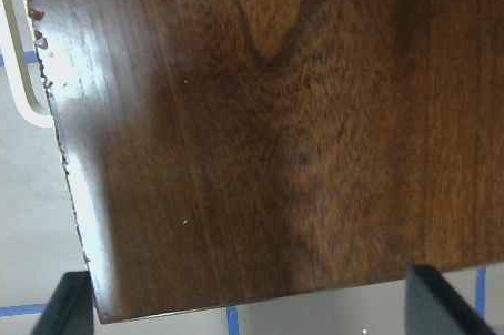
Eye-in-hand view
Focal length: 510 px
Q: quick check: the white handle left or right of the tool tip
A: left
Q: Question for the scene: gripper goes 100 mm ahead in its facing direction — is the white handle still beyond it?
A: Yes.
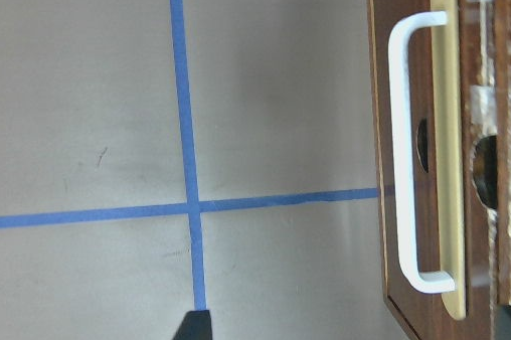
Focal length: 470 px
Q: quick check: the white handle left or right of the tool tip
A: right
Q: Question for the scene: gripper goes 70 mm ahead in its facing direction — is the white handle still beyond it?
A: Yes.
